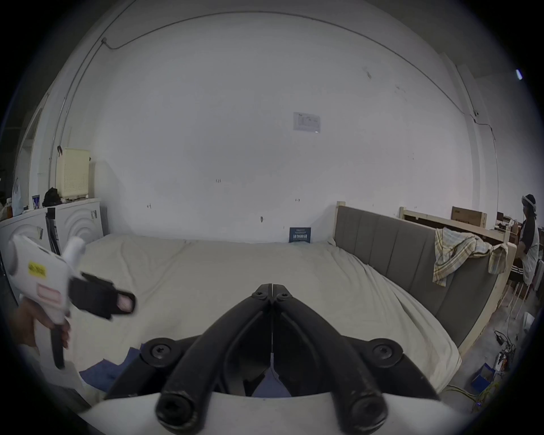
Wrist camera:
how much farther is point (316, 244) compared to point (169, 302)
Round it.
73 centimetres
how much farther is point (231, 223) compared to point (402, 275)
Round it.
73 centimetres
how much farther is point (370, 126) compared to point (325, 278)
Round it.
51 centimetres
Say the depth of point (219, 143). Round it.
110 centimetres
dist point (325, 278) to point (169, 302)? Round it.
66 centimetres
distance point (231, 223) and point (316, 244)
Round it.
67 centimetres
